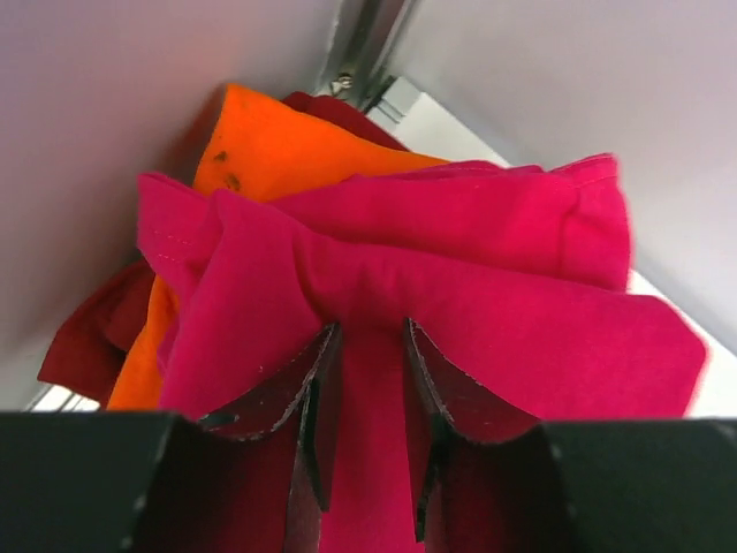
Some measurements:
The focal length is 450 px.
Find the distance between pixel x=77, y=243 and the camera. Answer in a sentence.
Answer:
The camera sees pixel x=77, y=243 at a depth of 15.4 cm.
Can you measure pixel x=525, y=110 to pixel x=669, y=167? Answer in a sentence.
Answer:
The distance separating pixel x=525, y=110 and pixel x=669, y=167 is roughly 8.0 cm.
checking depth order, pixel x=669, y=167 or pixel x=451, y=338 nearer the camera? Answer in a sentence.
Answer:
Between pixel x=669, y=167 and pixel x=451, y=338, the one more in the foreground is pixel x=451, y=338.
